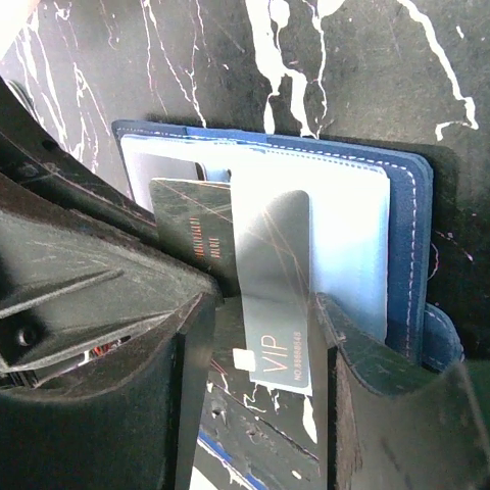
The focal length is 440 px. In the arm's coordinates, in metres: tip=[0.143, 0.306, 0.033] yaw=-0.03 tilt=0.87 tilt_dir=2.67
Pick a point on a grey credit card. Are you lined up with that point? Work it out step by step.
Grey credit card: pixel (277, 276)
Going straight down, the gripper lands at: (275, 291)
Offset right in the image ≈ 0.000 m
Offset up in the image ≈ 0.006 m
Image right, in the arm's axes = (cos(yaw), sin(yaw)) = (cos(-0.03), sin(-0.03)) = (1.000, -0.030)
Image up, in the arm's axes = (-sin(yaw), cos(yaw)) = (0.030, 1.000)
Move = offset right × image right + offset up × image up = 0.000 × (1.000, -0.030) + 0.006 × (0.030, 1.000) = (0.000, 0.006) m
New position = tip + move = (0.143, 0.306) + (0.000, 0.006) = (0.143, 0.312) m
Length of the move = √(0.000² + 0.006²) = 0.006 m
Lined up (within 0.02 m)? 0.006 < 0.02, so yes
